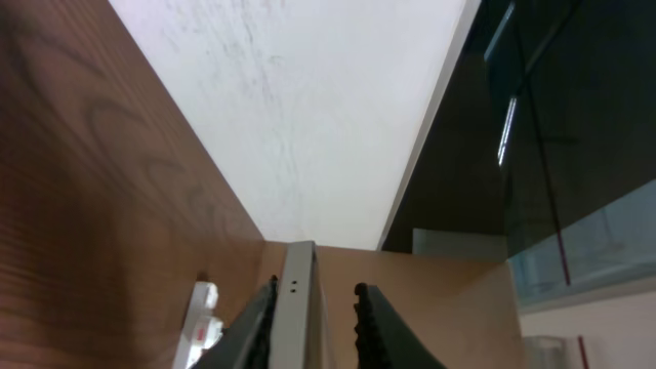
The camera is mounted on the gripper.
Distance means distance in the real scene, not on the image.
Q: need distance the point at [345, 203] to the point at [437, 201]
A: 36.0 cm
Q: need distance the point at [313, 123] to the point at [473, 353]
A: 81.2 cm
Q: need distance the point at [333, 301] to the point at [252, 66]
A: 78.9 cm
